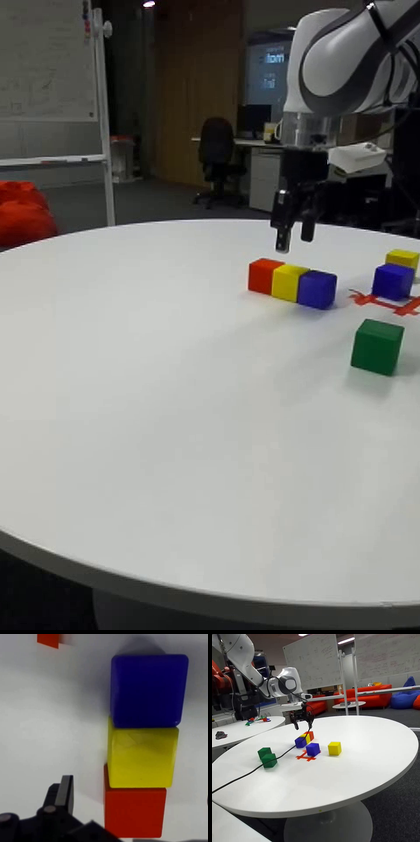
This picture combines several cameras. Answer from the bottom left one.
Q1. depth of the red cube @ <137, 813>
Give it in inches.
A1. Approx. 8.2in

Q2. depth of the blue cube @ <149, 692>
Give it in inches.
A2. Approx. 6.8in

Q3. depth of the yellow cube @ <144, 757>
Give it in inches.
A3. Approx. 7.5in

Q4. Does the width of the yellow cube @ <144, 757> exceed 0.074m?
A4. No

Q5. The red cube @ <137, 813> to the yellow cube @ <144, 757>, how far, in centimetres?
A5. Approx. 5.2cm

